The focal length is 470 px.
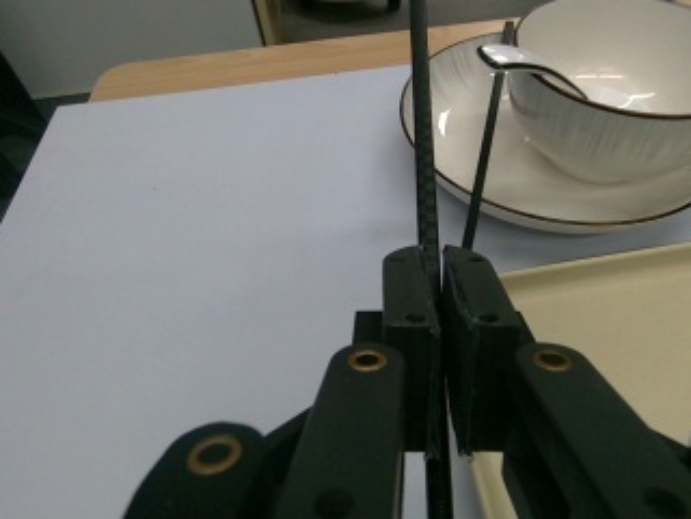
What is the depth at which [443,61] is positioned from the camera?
30.3 centimetres

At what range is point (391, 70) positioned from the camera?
353 millimetres

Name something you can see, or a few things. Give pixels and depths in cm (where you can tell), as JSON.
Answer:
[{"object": "white plate", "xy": [575, 213]}, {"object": "thin black chopstick", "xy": [424, 130], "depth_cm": 12.5}]

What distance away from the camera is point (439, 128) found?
0.287 metres

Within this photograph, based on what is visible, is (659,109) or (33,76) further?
(33,76)

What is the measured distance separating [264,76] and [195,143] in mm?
116

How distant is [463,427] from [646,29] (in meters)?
0.267

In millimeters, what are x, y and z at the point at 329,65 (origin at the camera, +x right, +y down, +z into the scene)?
(-13, -166, 403)

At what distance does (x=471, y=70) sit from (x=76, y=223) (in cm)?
26.2

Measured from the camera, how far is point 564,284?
0.213 m

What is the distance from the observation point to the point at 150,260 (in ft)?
0.844

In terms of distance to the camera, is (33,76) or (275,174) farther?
(33,76)

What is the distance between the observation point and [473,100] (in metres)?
0.301

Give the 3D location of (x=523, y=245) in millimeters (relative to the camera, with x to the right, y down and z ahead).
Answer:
(92, -7, 236)

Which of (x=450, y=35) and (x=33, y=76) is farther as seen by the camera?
(x=33, y=76)

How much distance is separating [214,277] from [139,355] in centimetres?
5.0

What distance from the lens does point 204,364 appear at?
21.5 centimetres

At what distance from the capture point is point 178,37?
49.93 inches
